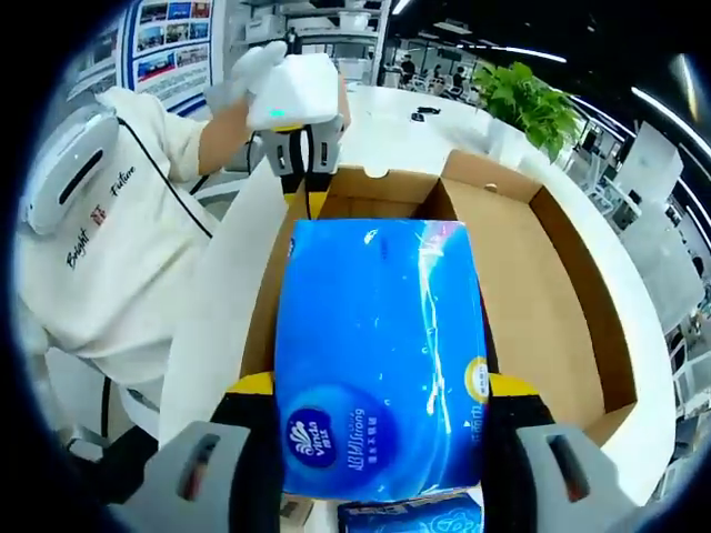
(1) Which sits further from the lens, point (527, 355) or point (340, 305)?
a: point (527, 355)
b: point (340, 305)
Solution: a
(2) Camera distance of point (178, 201)?
a: 113 millimeters
b: 239 millimeters
Solution: b
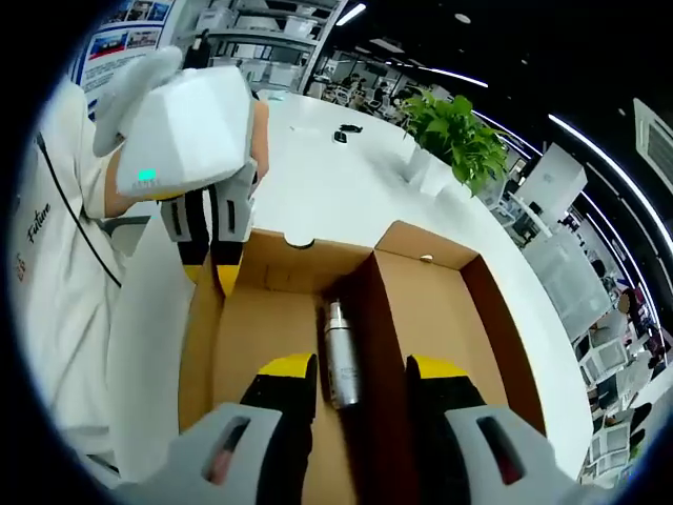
(3) Which sits further from the lens, point (280, 80) or point (466, 193)?
a: point (466, 193)
b: point (280, 80)
Solution: b
(4) Camera distance of point (363, 297)?
a: 71 millimeters
b: 127 millimeters
c: 226 millimeters
d: 40 millimeters
Solution: c
